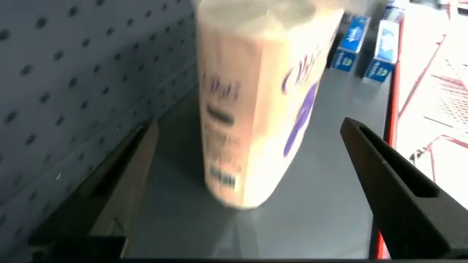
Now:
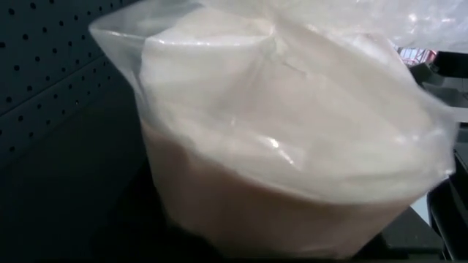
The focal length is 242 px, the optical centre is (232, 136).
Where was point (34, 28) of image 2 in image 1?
[175, 26]
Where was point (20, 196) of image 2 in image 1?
[150, 178]
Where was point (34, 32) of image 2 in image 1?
[174, 30]
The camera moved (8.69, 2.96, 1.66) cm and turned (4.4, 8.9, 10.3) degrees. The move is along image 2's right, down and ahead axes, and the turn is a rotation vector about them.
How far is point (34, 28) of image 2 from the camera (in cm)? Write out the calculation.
In image 1: (175, 26)
Lens distortion: small
Corrected for the turn = (175, 26) rotated by (-4.4, -8.9, -10.3) degrees = (118, 58)
Shift in x = 118 - 34 = 84 px
Pixels from centre = 118 - 232 = -114 px
Depth = (focal length × move right - pixels from centre × move ahead) / shift = (242 × 8.69 - (-114) × 1.66) / 84 = (2102.98 - (-189.24)) / 84 = 2292.22 / 84 = 27.3 cm
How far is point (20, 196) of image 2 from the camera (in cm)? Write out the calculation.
In image 1: (150, 178)
Lens distortion: small
Corrected for the turn = (150, 178) rotated by (-4.4, -8.9, -10.3) degrees = (115, 220)
Shift in x = 115 - 20 = 95 px
Pixels from centre = 115 - 232 = -117 px
Depth = (focal length × move right - pixels from centre × move ahead) / shift = (242 × 8.69 - (-117) × 1.66) / 95 = (2102.98 - (-194.22)) / 95 = 2297.2 / 95 = 24.2 cm
